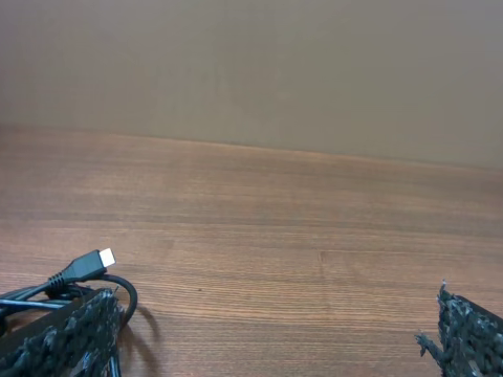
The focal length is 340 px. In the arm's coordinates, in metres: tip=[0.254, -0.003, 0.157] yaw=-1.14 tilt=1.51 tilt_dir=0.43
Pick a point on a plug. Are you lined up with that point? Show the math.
Plug: pixel (105, 257)
Where the gripper would land if it went straight down: below the picture
Offset right in the picture ≈ -0.139 m
Offset up in the picture ≈ 0.154 m
Picture right, in the arm's axes = (cos(yaw), sin(yaw)) = (cos(-1.14), sin(-1.14)) = (0.418, -0.909)
Picture up, in the arm's axes = (-sin(yaw), cos(yaw)) = (0.909, 0.418)
Move = offset right * picture right + offset up * picture up = -0.139 * (0.418, -0.909) + 0.154 * (0.909, 0.418) = (0.082, 0.191) m
Goal = tip + move = (0.254, -0.003) + (0.082, 0.191) = (0.336, 0.188) m
Length of the move = sqrt(0.082^2 + 0.191^2) = 0.208 m
Lined up (within 0.02 m)? 0.208 >= 0.02, so no
